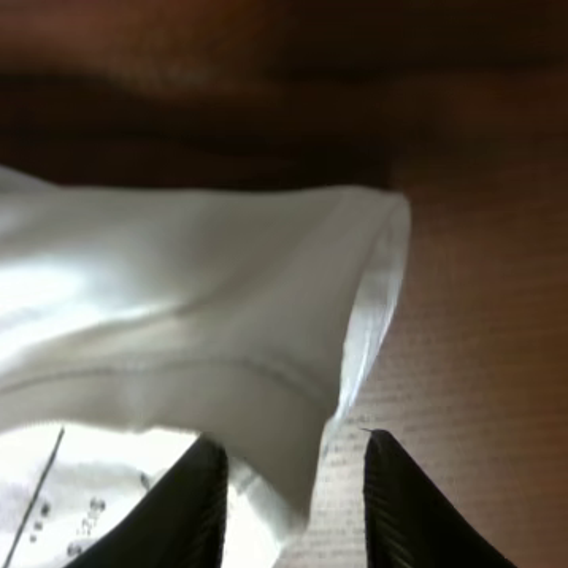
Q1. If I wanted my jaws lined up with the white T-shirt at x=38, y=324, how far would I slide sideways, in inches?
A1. Left by 2.6 in.

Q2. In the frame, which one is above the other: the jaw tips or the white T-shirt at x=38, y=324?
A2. The white T-shirt at x=38, y=324.

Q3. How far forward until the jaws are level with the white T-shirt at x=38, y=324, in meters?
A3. 0.044 m.

